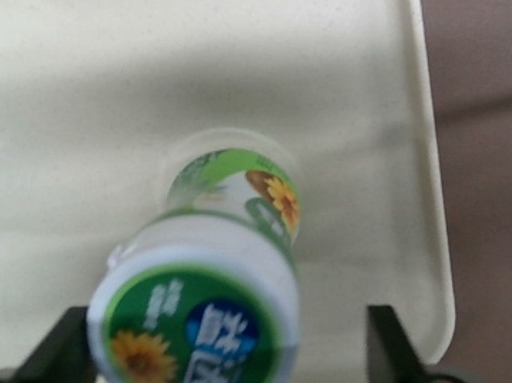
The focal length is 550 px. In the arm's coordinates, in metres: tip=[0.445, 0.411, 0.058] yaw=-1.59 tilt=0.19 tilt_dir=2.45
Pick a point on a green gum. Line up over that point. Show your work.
Green gum: pixel (203, 306)
Where the gripper would land: (235, 318)
Offset right in the image ≈ -0.003 m
Offset up in the image ≈ 0.017 m
Image right, in the arm's axes = (cos(yaw), sin(yaw)) = (cos(-1.59), sin(-1.59)) = (-0.019, -1.000)
Image up, in the arm's axes = (-sin(yaw), cos(yaw)) = (1.000, -0.019)
Move = offset right · image right + offset up · image up = -0.003 · (-0.019, -1.000) + 0.017 · (1.000, -0.019) = (0.017, 0.003) m
Target = tip + move = (0.445, 0.411) + (0.017, 0.003) = (0.462, 0.414) m
Distance to move = √(0.017² + 0.003²) = 0.017 m
Lined up to begin with (within 0.02 m)? 0.017 < 0.02, so yes
